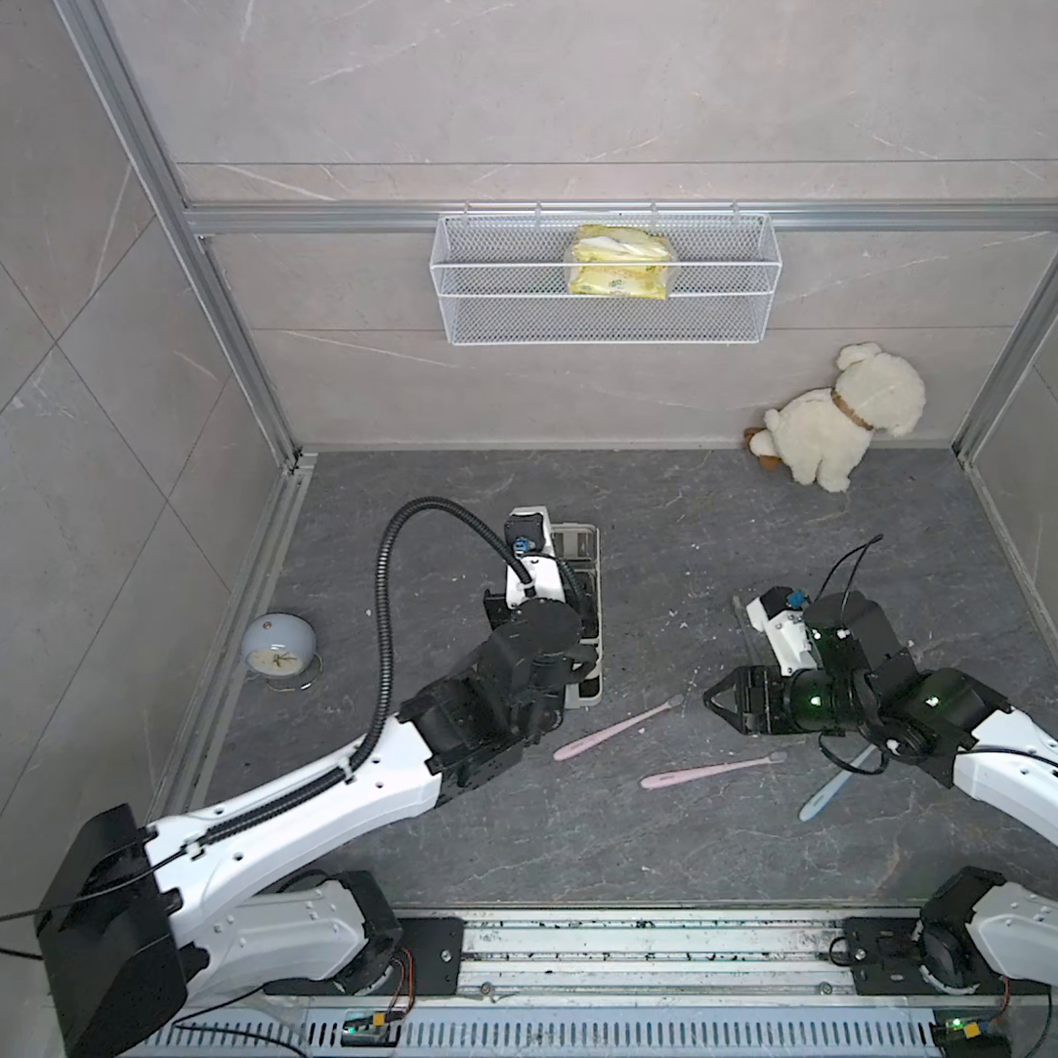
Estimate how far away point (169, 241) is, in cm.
93.5
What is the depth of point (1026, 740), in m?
0.527
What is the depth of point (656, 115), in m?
0.854
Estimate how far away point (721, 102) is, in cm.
83.6
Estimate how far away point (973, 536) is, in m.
1.122
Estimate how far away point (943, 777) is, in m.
0.562
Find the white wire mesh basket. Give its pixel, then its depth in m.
(565, 280), 0.896 m
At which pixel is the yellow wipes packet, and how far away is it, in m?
(609, 261), 0.890 m
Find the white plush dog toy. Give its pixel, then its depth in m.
(815, 435), 1.119 m
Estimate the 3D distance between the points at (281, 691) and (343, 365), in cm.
50.3
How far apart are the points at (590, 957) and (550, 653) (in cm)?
44.6
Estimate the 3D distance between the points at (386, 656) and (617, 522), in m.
0.643
